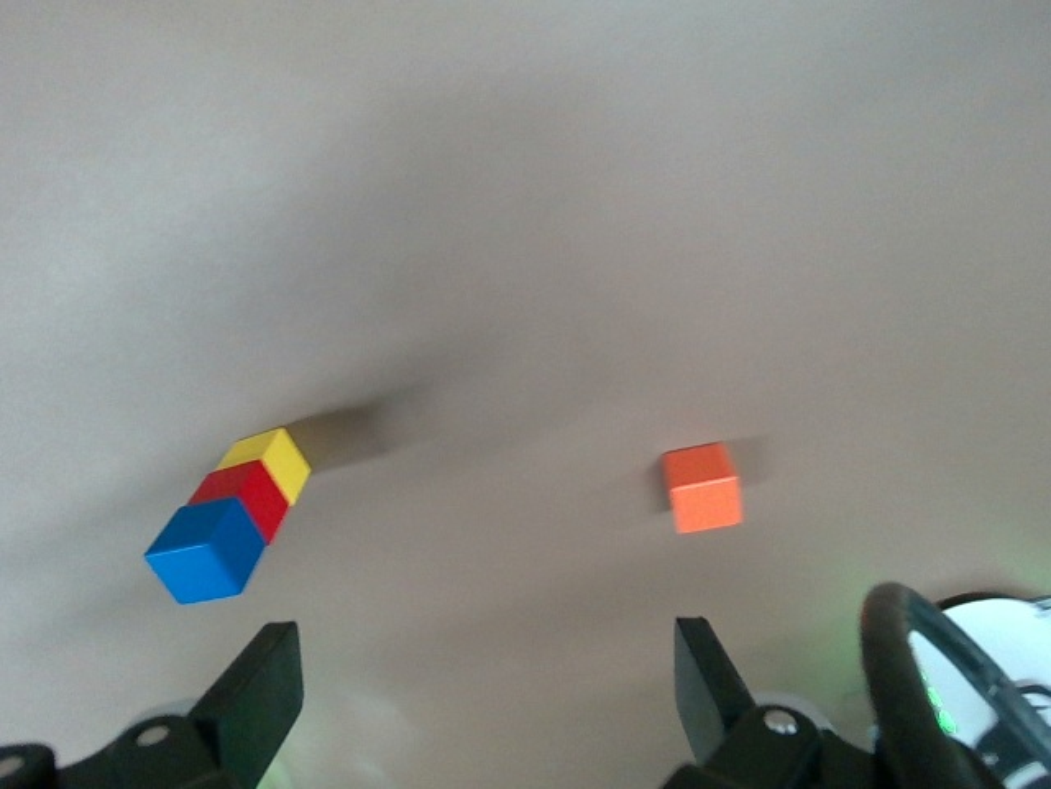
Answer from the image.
Prompt: Would pulling the yellow cube at 271,447 toward the orange-red cube at 702,484 mean dragging it to the left in the image?
Options: no | yes
Response: no

Prompt: To set a block down between the orange-red cube at 702,484 and the blue block at 206,554 in the image, which side of the orange-red cube at 702,484 should it go on, left or right?
Options: left | right
Response: left

Prompt: Where would you grab the blue block at 206,554, its right or left side, to pull it out toward the nearest side edge of the image?
Options: right | left
Response: left

